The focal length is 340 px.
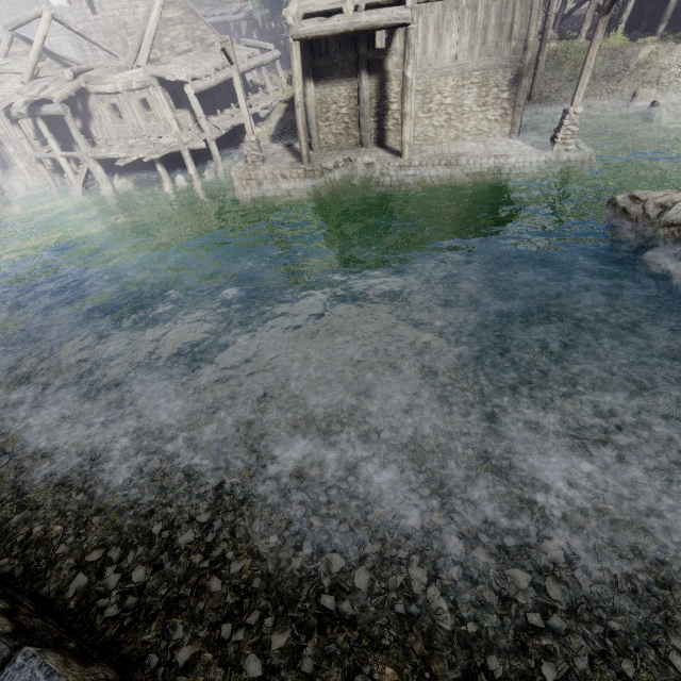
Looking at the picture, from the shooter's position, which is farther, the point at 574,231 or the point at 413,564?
the point at 574,231

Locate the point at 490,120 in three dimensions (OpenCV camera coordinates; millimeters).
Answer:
(7052, -10365, 16062)

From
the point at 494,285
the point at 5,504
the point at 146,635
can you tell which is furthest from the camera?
the point at 494,285

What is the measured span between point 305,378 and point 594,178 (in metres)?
14.8

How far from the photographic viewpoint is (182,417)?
755cm

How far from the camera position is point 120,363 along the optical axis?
9.58 meters

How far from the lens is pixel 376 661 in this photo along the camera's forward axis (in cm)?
389

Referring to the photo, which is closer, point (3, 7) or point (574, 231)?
point (574, 231)

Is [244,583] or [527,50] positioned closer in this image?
[244,583]

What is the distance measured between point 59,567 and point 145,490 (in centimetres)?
142

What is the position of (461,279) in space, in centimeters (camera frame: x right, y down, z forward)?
(376, -191, 1061)

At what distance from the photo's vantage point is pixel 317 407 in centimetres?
740

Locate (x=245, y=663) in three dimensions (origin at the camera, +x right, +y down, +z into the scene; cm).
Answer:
(-111, 377, 398)

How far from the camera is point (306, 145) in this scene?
15844mm

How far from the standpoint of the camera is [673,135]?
49.7 ft

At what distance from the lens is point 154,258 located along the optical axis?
48.0 ft

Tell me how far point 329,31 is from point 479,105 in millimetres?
7451

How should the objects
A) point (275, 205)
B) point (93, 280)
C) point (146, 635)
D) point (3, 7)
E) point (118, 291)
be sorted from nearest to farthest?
1. point (146, 635)
2. point (118, 291)
3. point (93, 280)
4. point (275, 205)
5. point (3, 7)

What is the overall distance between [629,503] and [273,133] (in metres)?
26.1

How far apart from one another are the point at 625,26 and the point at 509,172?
62.6 feet

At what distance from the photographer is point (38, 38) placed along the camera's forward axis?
20922 mm

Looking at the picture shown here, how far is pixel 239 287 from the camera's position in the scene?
1191 cm

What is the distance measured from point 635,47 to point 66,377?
32.5 metres
